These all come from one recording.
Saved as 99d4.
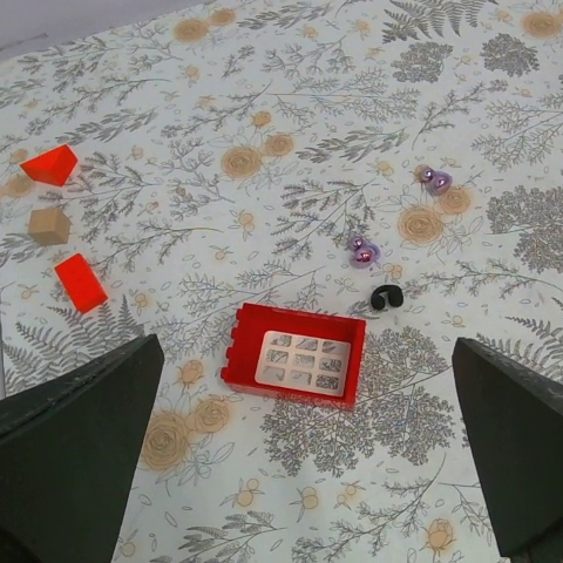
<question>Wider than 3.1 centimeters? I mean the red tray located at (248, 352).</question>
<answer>yes</answer>
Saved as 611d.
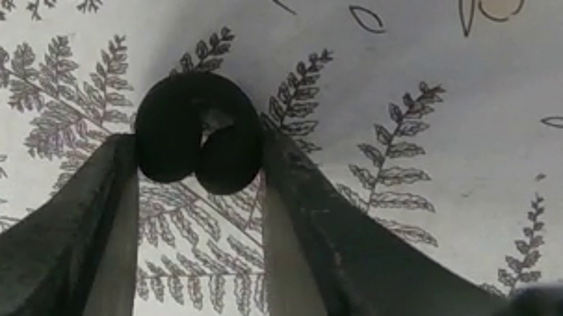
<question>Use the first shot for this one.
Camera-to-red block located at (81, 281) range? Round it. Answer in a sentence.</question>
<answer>From the lens, the red block located at (81, 281) is about 44 centimeters away.</answer>
